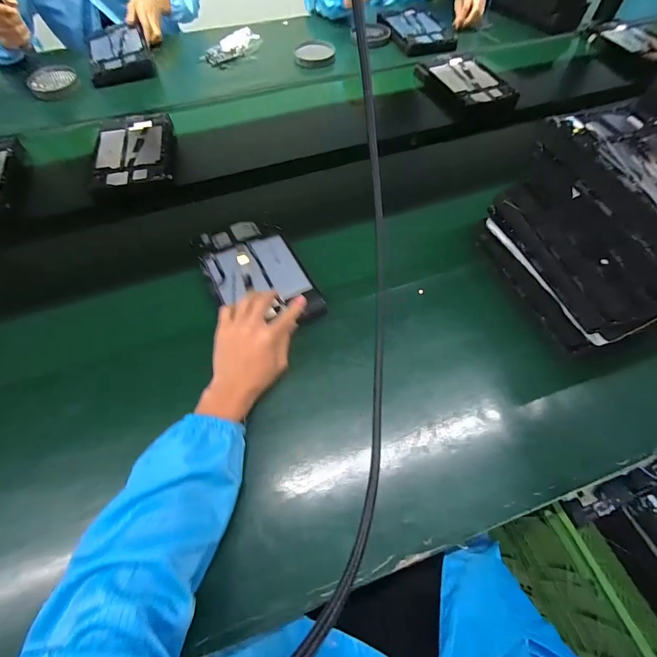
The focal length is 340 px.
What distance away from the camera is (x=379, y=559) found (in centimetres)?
38.7

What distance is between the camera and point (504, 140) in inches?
23.49

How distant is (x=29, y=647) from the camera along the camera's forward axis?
11.24 inches

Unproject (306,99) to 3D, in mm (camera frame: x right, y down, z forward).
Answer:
(-59, -624, 927)

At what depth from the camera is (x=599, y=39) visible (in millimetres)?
956

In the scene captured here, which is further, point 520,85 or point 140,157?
point 520,85

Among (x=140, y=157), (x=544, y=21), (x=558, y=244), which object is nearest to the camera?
(x=558, y=244)

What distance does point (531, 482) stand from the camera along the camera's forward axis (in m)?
0.420

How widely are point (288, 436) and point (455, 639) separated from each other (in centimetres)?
26.7

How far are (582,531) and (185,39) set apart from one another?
1.771m

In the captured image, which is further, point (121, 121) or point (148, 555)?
point (121, 121)

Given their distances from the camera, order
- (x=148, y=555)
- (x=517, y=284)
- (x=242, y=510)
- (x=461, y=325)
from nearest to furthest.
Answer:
(x=148, y=555) → (x=242, y=510) → (x=517, y=284) → (x=461, y=325)

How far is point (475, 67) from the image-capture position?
863mm

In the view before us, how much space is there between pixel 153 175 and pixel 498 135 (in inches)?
25.62

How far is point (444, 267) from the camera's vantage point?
0.590m

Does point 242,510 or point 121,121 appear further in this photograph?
point 121,121

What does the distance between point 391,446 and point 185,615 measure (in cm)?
27.8

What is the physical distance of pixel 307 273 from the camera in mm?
552

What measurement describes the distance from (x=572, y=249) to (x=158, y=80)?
1.084m

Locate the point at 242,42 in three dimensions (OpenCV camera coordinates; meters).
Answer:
(-0.233, -0.773, 0.921)

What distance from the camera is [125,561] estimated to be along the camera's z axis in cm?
30.8

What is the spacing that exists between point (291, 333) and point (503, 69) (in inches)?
48.79

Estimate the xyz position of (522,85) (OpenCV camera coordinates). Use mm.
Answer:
(651, -817, 1147)
